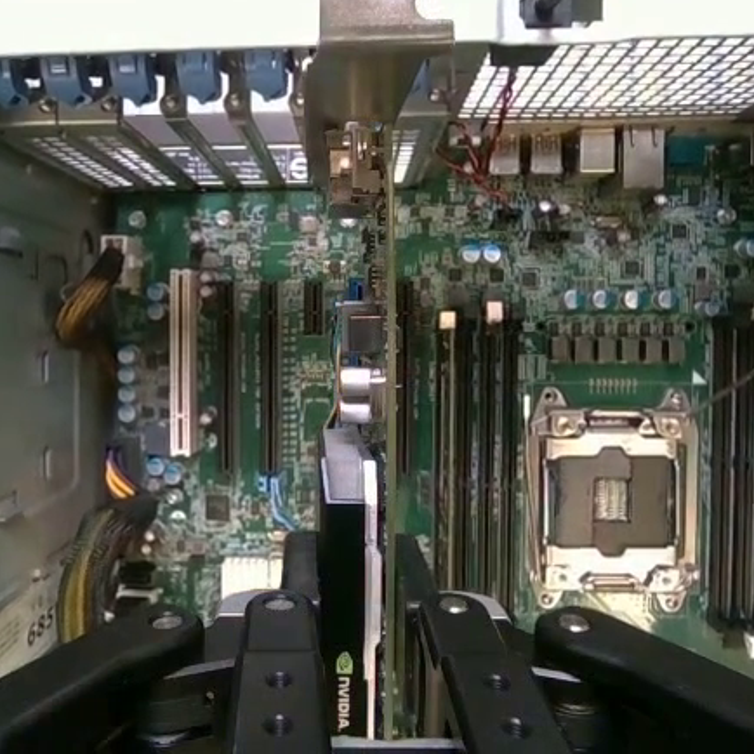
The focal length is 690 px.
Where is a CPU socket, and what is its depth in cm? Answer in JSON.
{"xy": [612, 471], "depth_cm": 30.8}
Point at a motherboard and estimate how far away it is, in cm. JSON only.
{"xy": [608, 398], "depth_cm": 30.9}
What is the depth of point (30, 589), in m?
0.262
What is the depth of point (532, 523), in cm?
31.2
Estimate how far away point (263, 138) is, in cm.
24.0
